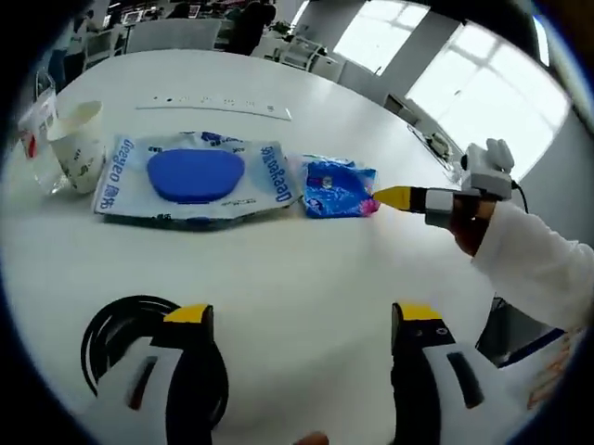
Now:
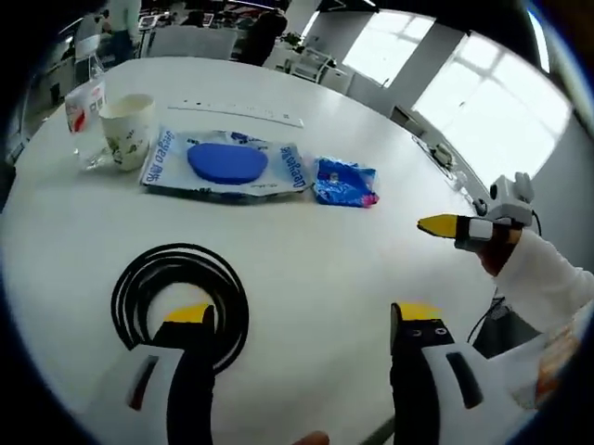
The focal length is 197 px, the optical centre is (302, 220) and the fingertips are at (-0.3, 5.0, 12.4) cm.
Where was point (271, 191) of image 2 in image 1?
[248, 210]
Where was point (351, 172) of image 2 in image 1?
[347, 175]
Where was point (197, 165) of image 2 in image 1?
[157, 182]
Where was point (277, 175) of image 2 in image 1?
[257, 184]
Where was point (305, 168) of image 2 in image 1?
[291, 174]
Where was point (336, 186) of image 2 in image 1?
[330, 193]
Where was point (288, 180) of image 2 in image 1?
[270, 191]
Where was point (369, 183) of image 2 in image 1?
[368, 185]
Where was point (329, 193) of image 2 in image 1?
[321, 203]
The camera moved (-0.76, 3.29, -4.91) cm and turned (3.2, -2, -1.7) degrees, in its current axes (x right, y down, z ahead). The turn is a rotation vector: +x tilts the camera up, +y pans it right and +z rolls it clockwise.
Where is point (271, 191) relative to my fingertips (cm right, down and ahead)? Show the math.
In image 1: (248, 210)
Lens distortion: small
Corrected for the turn = (248, 210) rotated by (-3.2, 2, 1.7) degrees = (256, 220)
Shift in y = 220 - 191 = 29 px
Pixels from centre = 220 - 220 = 0 px
Depth = (focal length * move down - pixels from centre * move ahead) / shift = (197 * 3.29 - 0 * (-4.91)) / 29 = (648.13 - 0) / 29 = 648.13 / 29 = 22.3 cm
Right of the camera = (x - centre x) * depth / focal length = (271 - 302) * 22.3 / 197 = -3.5 cm
Down from the camera = (y - centre y) * depth / focal length = (191 - 220) * 22.3 / 197 = -3.3 cm
From the fingertips = (right, down, depth) - fingertips = (-3.5, -3.3, 22.3) - (-0.3, 5.0, 12.4) = (-3.2, -8.3, 9.9) cm
If I closed now, would that point be between the fingertips? no
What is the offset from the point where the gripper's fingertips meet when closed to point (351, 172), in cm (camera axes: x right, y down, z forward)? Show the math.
In image 1: (347, 175)
Lens distortion: small
Corrected for the turn = (347, 175) rotated by (-3.2, 2, 1.7) degrees = (355, 188)
Shift in y = 188 - 172 = 16 px
Pixels from centre = 188 - 220 = -32 px
Depth = (focal length * move down - pixels from centre * move ahead) / shift = (197 * 3.29 - (-32) * (-4.91)) / 16 = (648.13 - 157.12) / 16 = 491.01 / 16 = 30.7 cm
Right of the camera ≈ 8.0 cm
Down from the camera ≈ -7.7 cm
From the fingertips = (right, down, depth) - fingertips = (8.0, -7.7, 30.7) - (-0.3, 5.0, 12.4) = (8.3, -12.7, 18.3) cm
If I closed now, would that point be between the fingertips? no
